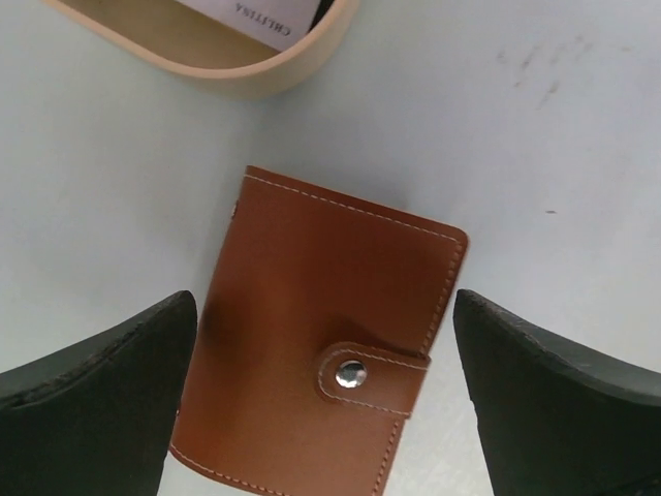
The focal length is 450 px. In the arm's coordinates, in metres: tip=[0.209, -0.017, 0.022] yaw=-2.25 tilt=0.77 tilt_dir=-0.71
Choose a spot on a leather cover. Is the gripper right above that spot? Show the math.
Leather cover: at (337, 269)
Where the gripper would land: (323, 302)
Offset right in the picture ≈ 0.004 m
Offset up in the picture ≈ 0.013 m
Picture right, in the arm's axes = (cos(yaw), sin(yaw)) = (cos(-2.25), sin(-2.25)) = (-0.628, -0.778)
Picture up, in the arm's axes = (-sin(yaw), cos(yaw)) = (0.778, -0.628)
Move = offset right * picture right + offset up * picture up = 0.004 * (-0.628, -0.778) + 0.013 * (0.778, -0.628) = (0.008, -0.011) m
New position = tip + move = (0.209, -0.017) + (0.008, -0.011) = (0.217, -0.028) m
Distance to move = sqrt(0.008^2 + (-0.011)^2) = 0.014 m
Lined up (within 0.02 m)? 0.014 < 0.02, so yes
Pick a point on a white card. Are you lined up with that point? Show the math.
White card: at (288, 25)
Where the gripper would land: (323, 302)
Offset right in the picture ≈ -0.011 m
Offset up in the picture ≈ 0.090 m
Picture right, in the arm's axes = (cos(yaw), sin(yaw)) = (cos(-2.25), sin(-2.25)) = (-0.628, -0.778)
Picture up, in the arm's axes = (-sin(yaw), cos(yaw)) = (0.778, -0.628)
Move = offset right * picture right + offset up * picture up = -0.011 * (-0.628, -0.778) + 0.090 * (0.778, -0.628) = (0.077, -0.048) m
New position = tip + move = (0.209, -0.017) + (0.077, -0.048) = (0.286, -0.065) m
Distance to move = sqrt(0.077^2 + (-0.048)^2) = 0.091 m
Lined up (within 0.02 m)? 0.091 >= 0.02, so no
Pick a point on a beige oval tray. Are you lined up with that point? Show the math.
Beige oval tray: at (157, 28)
Where the gripper would land: (323, 302)
Offset right in the picture ≈ -0.056 m
Offset up in the picture ≈ 0.093 m
Picture right, in the arm's axes = (cos(yaw), sin(yaw)) = (cos(-2.25), sin(-2.25)) = (-0.628, -0.778)
Picture up, in the arm's axes = (-sin(yaw), cos(yaw)) = (0.778, -0.628)
Move = offset right * picture right + offset up * picture up = -0.056 * (-0.628, -0.778) + 0.093 * (0.778, -0.628) = (0.108, -0.015) m
New position = tip + move = (0.209, -0.017) + (0.108, -0.015) = (0.317, -0.032) m
Distance to move = sqrt(0.108^2 + (-0.015)^2) = 0.109 m
Lined up (within 0.02 m)? 0.109 >= 0.02, so no
